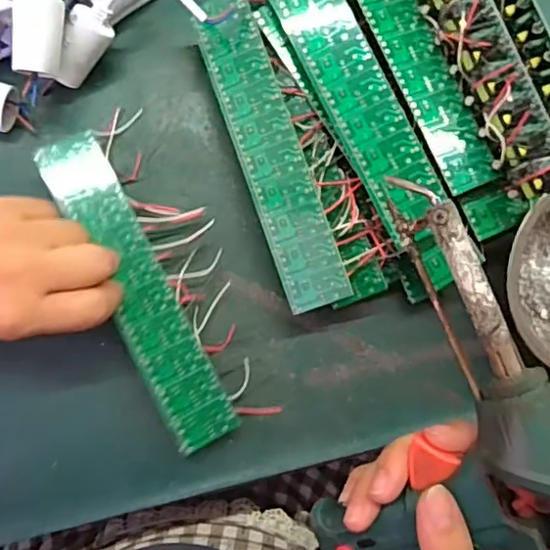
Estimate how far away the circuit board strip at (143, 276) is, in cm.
35.4
